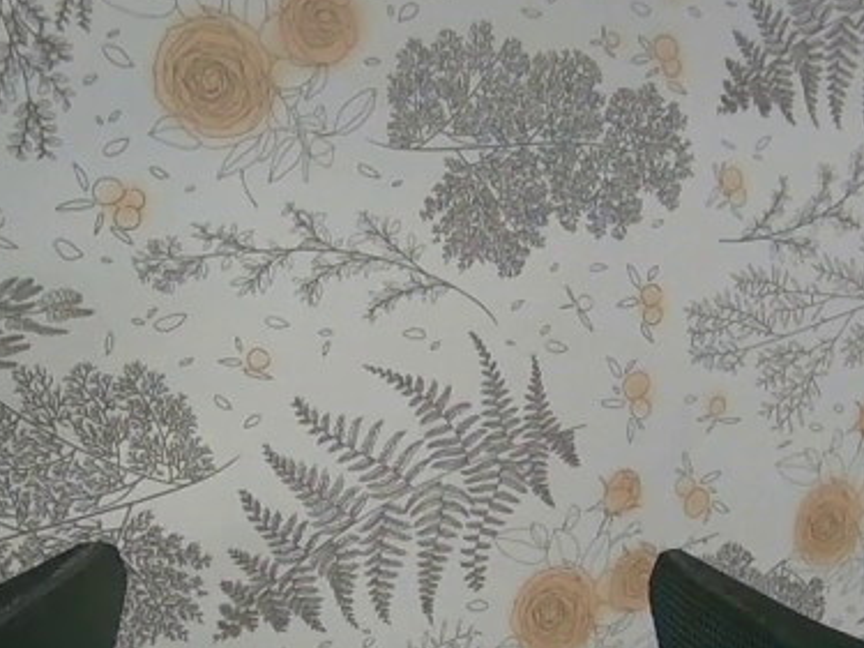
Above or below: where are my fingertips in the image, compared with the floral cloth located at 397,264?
Below.
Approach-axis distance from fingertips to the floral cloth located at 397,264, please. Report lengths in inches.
7.0 inches.
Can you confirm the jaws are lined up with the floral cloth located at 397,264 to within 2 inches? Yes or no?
No.
